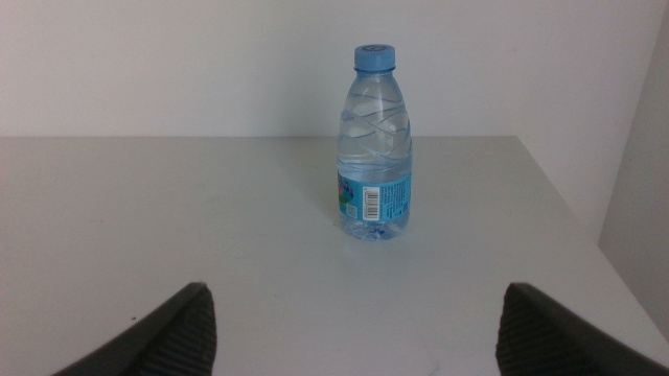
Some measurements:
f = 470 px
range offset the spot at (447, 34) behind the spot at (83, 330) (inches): 8.7
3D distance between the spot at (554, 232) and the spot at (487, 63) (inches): 9.3
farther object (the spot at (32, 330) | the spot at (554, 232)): spot at (554, 232)
